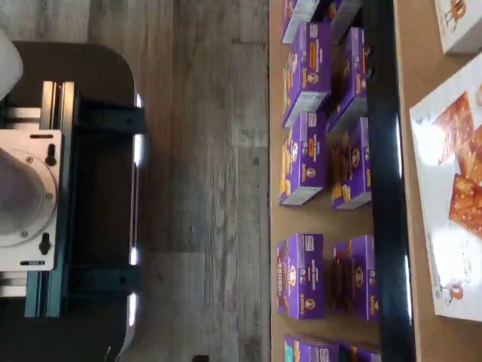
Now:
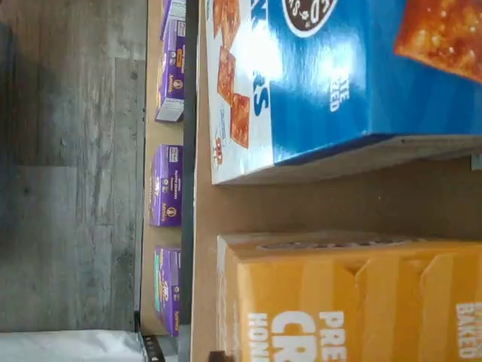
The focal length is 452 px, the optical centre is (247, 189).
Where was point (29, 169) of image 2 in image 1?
[162, 256]
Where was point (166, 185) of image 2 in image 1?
[303, 275]
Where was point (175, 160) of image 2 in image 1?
[311, 249]
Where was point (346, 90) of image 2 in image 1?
out of view
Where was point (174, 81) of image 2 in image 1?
[307, 169]
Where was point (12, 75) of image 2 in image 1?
[147, 168]
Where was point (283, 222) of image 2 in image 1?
out of view
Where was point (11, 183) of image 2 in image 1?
[146, 270]
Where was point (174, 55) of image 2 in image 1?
[306, 145]
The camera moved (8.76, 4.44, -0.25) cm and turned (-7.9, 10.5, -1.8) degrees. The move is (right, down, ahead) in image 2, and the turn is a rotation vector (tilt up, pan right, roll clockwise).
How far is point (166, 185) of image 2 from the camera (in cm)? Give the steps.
Same point in image 1: (303, 275)
Lens distortion: small
With the camera's turn undone = (303, 275) rotated by (7.9, -10.5, 1.8) degrees = (218, 212)
Shift in x = 218 - 166 = 52 px
Pixels from centre = 218 - 247 = -29 px
Depth = (focal length · move right - pixels from centre · move ahead) / shift = (452 · 8.76 - (-29) · (-0.25)) / 52 = (3959.52 - 7.25) / 52 = 3952.27 / 52 = 76.0 cm
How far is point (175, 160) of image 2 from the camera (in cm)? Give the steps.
Same point in image 1: (311, 249)
Lens distortion: small
With the camera's turn undone = (311, 249) rotated by (7.9, -10.5, 1.8) degrees = (227, 187)
Shift in x = 227 - 175 = 52 px
Pixels from centre = 227 - 247 = -20 px
Depth = (focal length · move right - pixels from centre · move ahead) / shift = (452 · 8.76 - (-20) · (-0.25)) / 52 = (3959.52 - 5) / 52 = 3954.52 / 52 = 76.0 cm
